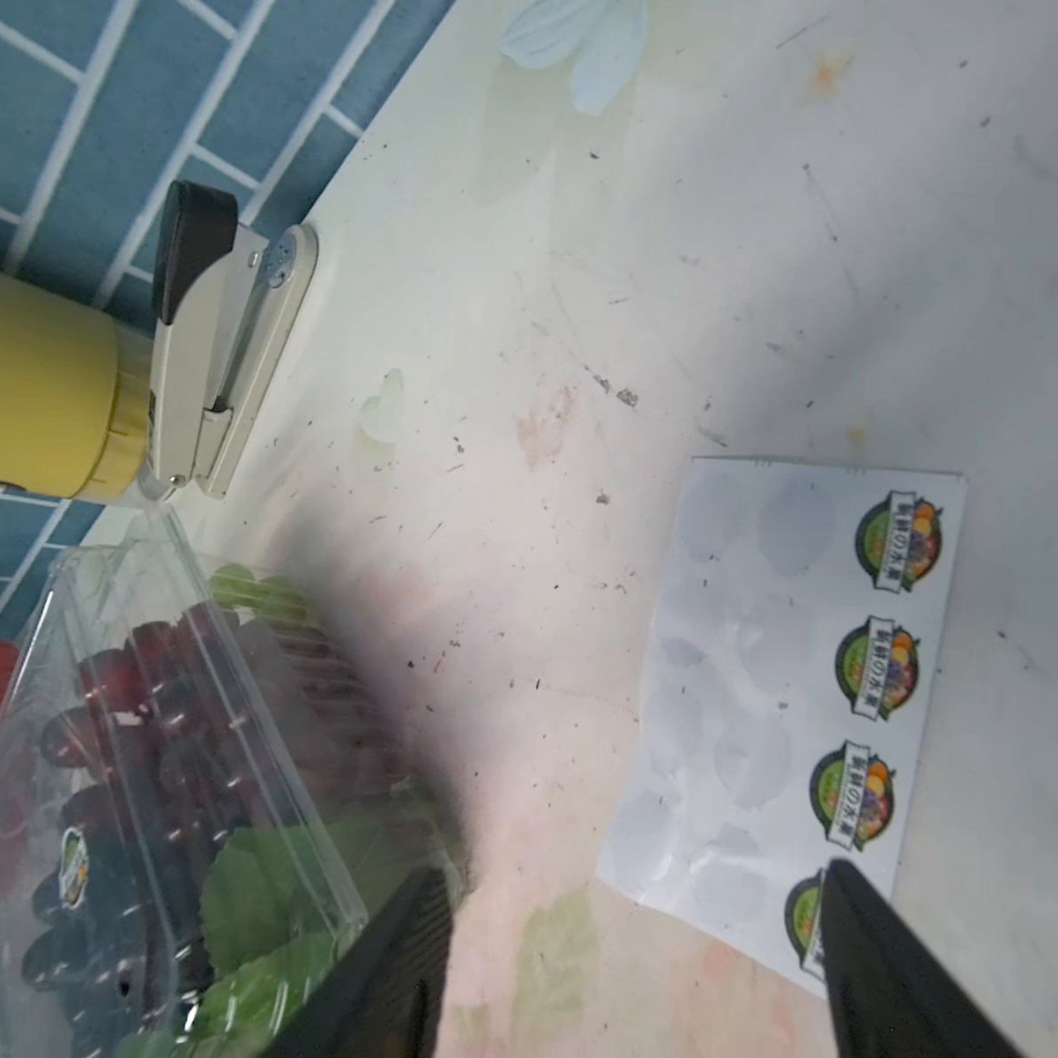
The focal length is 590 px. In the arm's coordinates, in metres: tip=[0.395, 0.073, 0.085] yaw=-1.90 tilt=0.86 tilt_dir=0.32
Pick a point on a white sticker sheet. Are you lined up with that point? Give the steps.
White sticker sheet: at (799, 696)
Where the gripper would land if lowered straight down: (787, 805)
Gap right in the picture ≈ 0.005 m
Gap up in the picture ≈ 0.026 m
Picture right, in the arm's axes = (cos(yaw), sin(yaw)) = (cos(-1.90), sin(-1.90)) = (-0.323, -0.946)
Picture up, in the arm's axes = (-sin(yaw), cos(yaw)) = (0.946, -0.323)
Move = gap right × picture right + gap up × picture up = 0.005 × (-0.323, -0.946) + 0.026 × (0.946, -0.323) = (0.023, -0.013) m
New position = tip + move = (0.395, 0.073) + (0.023, -0.013) = (0.418, 0.060) m
Length of the move = √(0.023² + (-0.013)²) = 0.026 m
Lined up (within 0.02 m)? 0.026 ≥ 0.02, so no
